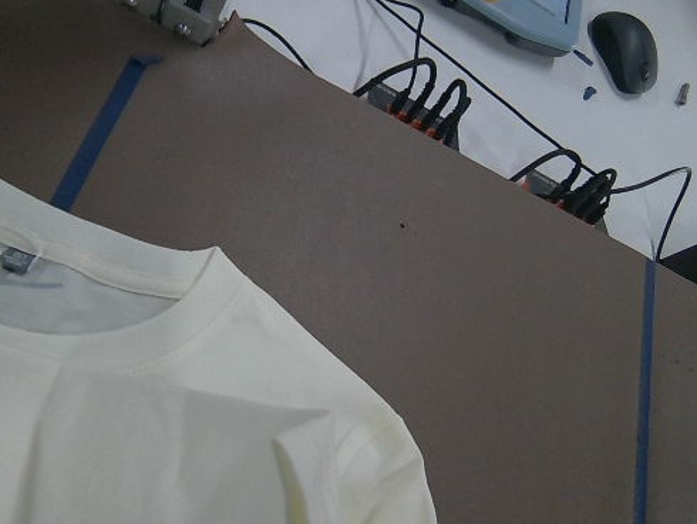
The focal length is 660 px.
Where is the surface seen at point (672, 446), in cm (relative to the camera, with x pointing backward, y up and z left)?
(-47.0, -13.1, -22.9)

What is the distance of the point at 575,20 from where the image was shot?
75.0cm

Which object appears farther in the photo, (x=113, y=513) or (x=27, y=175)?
(x=27, y=175)

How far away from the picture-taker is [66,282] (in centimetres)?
31.6

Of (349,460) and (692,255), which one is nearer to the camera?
(349,460)

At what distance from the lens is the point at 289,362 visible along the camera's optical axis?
0.355m

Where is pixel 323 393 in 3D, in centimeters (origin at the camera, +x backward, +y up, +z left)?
(-35.8, -7.2, 1.4)

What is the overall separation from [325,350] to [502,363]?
0.127 meters

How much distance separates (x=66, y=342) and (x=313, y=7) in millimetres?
420

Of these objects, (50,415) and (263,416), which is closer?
(50,415)

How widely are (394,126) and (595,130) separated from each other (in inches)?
14.85

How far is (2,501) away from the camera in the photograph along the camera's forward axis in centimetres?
26.9

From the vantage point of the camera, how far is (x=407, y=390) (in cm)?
38.5

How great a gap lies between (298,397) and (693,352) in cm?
33.9

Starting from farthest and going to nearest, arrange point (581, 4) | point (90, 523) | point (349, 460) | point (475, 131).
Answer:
point (581, 4), point (475, 131), point (349, 460), point (90, 523)

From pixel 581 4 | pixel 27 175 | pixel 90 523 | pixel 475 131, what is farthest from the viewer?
pixel 581 4

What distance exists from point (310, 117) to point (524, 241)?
175 millimetres

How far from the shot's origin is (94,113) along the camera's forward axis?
35.6 centimetres

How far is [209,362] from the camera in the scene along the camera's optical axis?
33.4 cm

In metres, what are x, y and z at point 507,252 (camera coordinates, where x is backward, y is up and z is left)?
(-0.464, 0.006, -0.110)

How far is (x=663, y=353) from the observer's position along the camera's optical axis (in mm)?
502

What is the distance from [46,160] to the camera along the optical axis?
0.334 metres

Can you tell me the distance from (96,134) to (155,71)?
0.057 metres
